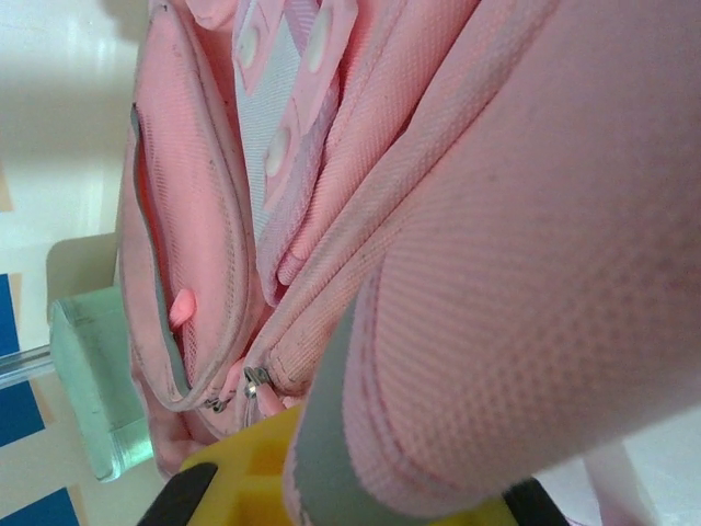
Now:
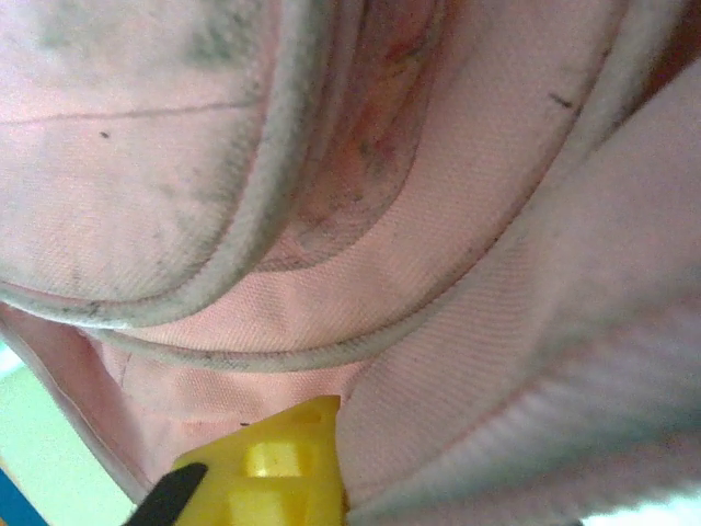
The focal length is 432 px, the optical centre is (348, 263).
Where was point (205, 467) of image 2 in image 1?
on the gripper
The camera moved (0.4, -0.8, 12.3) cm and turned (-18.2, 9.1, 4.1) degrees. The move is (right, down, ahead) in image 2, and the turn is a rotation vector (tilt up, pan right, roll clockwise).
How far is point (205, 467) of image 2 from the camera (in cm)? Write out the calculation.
Match in image 1: it moves with the camera, so can't triangulate
Estimated depth ~ 6.3 cm
